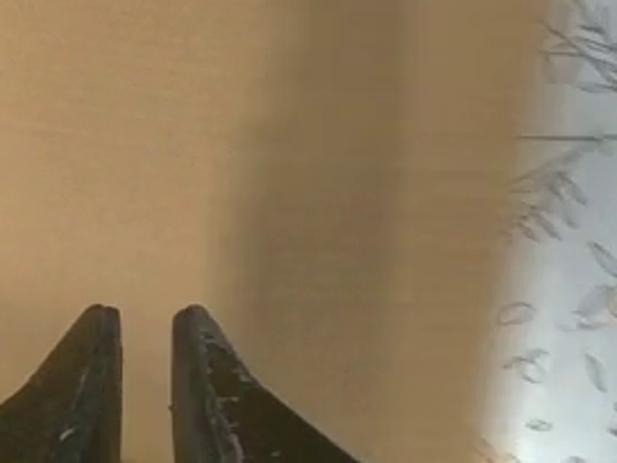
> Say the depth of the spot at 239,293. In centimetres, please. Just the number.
27.4
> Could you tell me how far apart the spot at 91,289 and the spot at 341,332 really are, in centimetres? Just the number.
7.9
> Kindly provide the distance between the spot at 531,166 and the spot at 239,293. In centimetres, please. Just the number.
8.5
